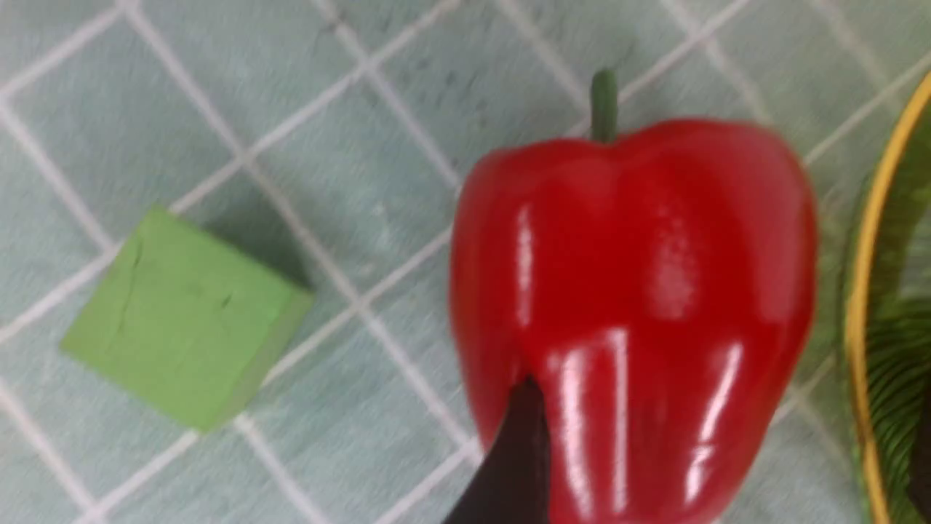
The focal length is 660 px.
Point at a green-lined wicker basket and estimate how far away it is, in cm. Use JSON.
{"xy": [887, 275], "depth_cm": 18.3}
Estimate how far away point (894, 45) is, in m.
0.20
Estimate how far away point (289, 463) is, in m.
0.17
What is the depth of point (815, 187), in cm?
19.6
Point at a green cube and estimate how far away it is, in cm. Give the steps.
Pixel: (182, 330)
Opposite edges: (141, 397), (232, 247)
Size in the image = √((232 - 141)² + (397 - 247)²) = 175 px
Physical size ≈ 3.6 cm
Distance from the camera = focal length · physical size / size in the image = 660 · 3.6 / 175 = 13.6 cm
